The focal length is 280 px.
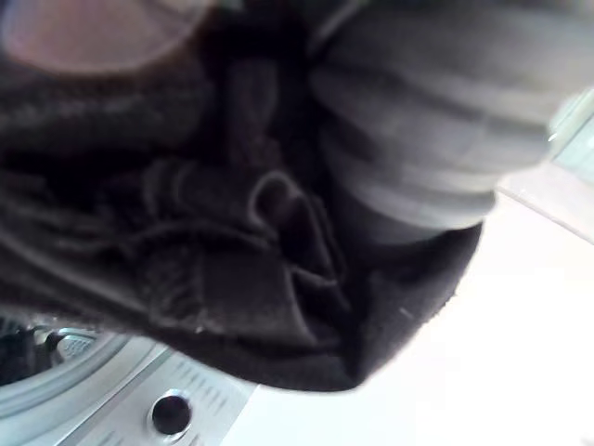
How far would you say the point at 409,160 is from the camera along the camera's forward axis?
64mm

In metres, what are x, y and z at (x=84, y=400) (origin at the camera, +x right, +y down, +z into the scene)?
(-0.205, 0.158, 0.260)

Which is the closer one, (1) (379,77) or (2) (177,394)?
(1) (379,77)

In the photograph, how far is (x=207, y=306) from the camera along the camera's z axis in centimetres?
6.4

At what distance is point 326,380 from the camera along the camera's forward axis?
0.237ft

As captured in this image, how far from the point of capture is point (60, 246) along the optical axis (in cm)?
6.0

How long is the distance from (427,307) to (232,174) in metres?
0.060

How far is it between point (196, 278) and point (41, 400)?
0.309 metres

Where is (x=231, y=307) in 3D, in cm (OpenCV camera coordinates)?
(-1.7, 1.8, 6.5)

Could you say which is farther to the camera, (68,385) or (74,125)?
(68,385)

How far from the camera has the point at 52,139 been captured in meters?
0.060

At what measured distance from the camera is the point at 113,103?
62mm

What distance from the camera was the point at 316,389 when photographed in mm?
72

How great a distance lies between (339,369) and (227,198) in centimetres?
5.2

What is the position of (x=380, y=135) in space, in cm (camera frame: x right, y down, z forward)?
(1.7, -2.2, 6.3)

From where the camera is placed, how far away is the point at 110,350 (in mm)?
304

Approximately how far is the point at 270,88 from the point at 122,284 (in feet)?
0.188

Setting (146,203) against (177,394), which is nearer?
(146,203)

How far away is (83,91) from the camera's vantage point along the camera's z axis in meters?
0.060

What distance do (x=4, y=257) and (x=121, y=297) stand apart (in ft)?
0.081
